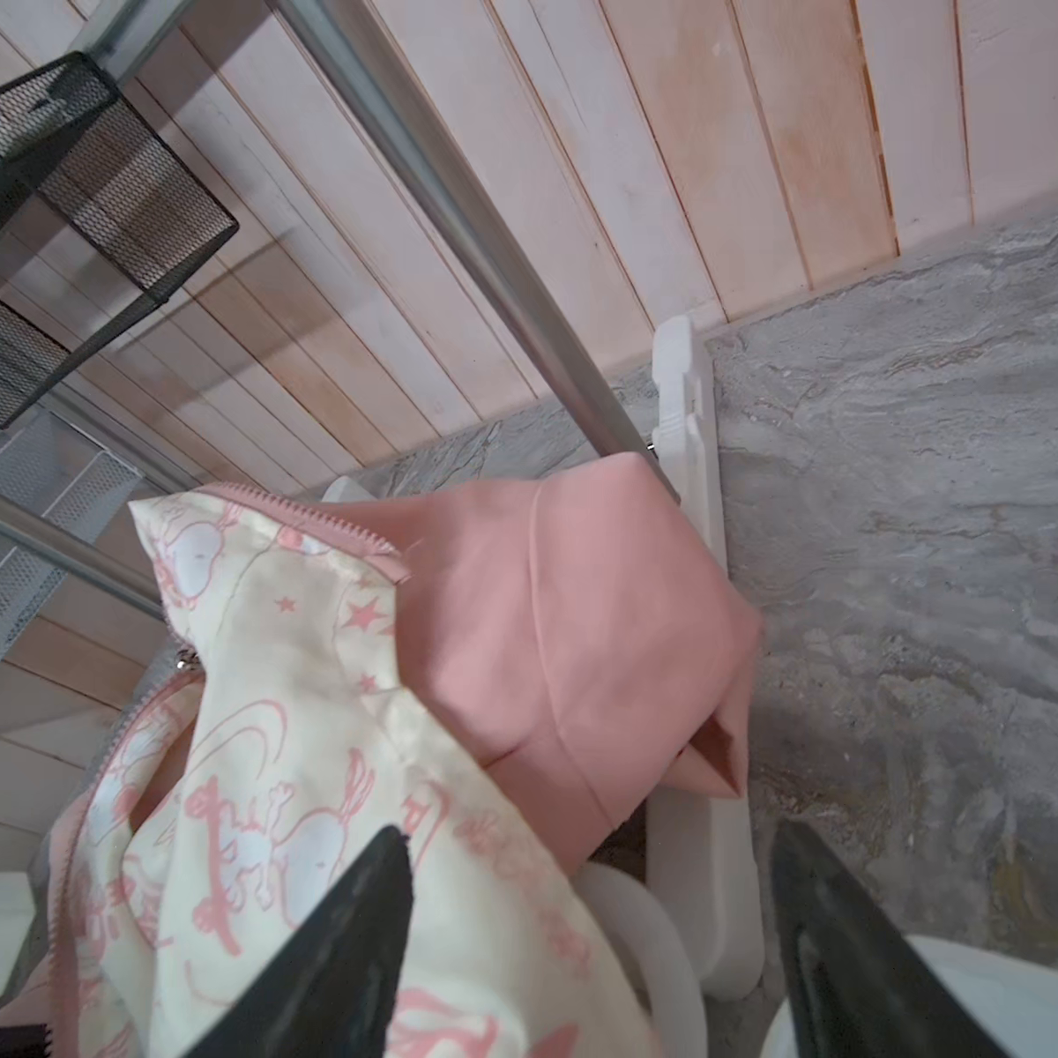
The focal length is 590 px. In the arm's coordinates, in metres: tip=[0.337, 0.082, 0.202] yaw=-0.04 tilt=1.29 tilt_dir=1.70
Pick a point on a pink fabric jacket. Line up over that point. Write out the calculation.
Pink fabric jacket: at (576, 626)
Going straight down, the gripper lands at: (867, 1020)
Gap right in the picture ~ -0.038 m
Gap up in the picture ~ 0.086 m
Picture right, in the arm's axes = (cos(yaw), sin(yaw)) = (cos(-0.04), sin(-0.04)) = (0.999, -0.040)
Picture up, in the arm's axes = (-sin(yaw), cos(yaw)) = (0.040, 0.999)
Move = gap right * picture right + gap up * picture up = -0.038 * (0.999, -0.040) + 0.086 * (0.040, 0.999) = (-0.035, 0.087) m
Goal = tip + move = (0.337, 0.082) + (-0.035, 0.087) = (0.302, 0.169) m
Distance to move = sqrt((-0.035)**2 + 0.087**2) = 0.094 m
Lined up before the move (within 0.02 m)? 0.094 >= 0.02, so no
